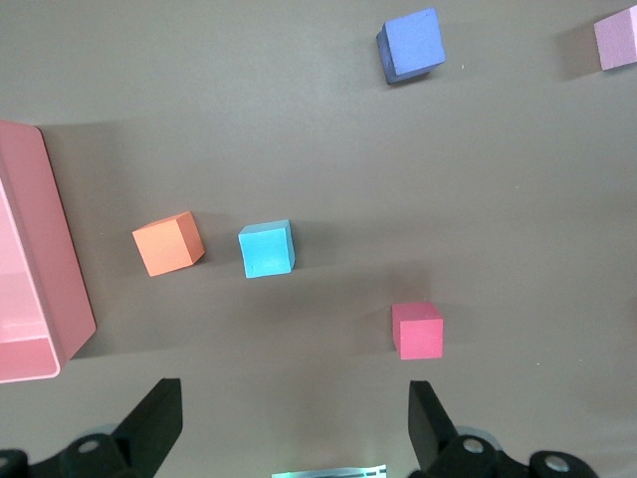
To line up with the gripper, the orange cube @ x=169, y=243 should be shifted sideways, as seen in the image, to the right.
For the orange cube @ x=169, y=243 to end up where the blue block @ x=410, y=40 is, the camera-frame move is 29.2cm to the right, 23.0cm up and 5.2cm back.
